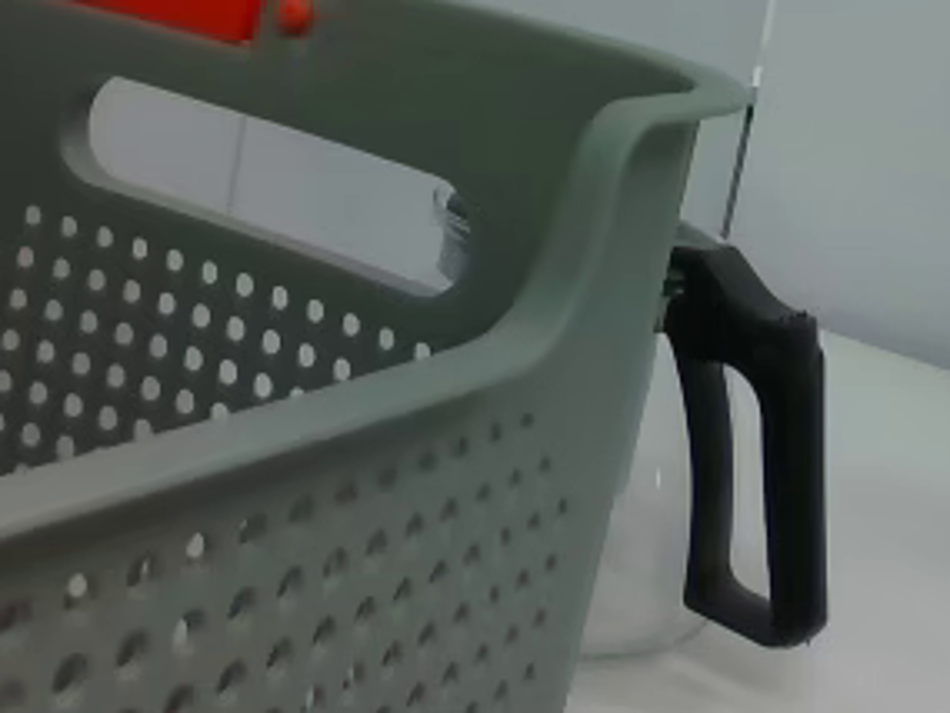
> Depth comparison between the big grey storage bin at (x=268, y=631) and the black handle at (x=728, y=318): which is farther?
The black handle, I'd say.
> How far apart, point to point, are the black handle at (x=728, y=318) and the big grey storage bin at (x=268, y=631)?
roughly 28.5 cm
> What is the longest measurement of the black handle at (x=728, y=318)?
I'd guess 10.7 cm.
